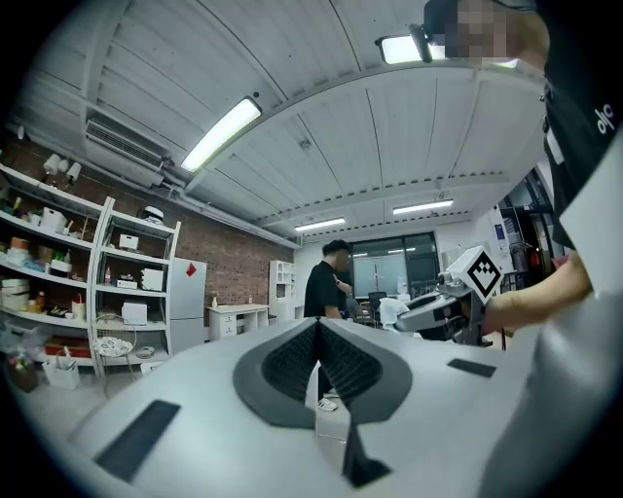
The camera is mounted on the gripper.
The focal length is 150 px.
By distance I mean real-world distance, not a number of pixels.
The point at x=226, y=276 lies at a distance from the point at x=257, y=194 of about 1.90 meters.
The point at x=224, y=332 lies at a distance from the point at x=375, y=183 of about 3.73 meters.
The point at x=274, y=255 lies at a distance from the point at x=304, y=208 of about 1.94 meters.
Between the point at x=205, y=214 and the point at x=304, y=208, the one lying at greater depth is the point at x=304, y=208.
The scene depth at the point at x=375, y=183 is 2.36 meters.
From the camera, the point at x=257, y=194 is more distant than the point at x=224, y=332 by 0.51 meters.
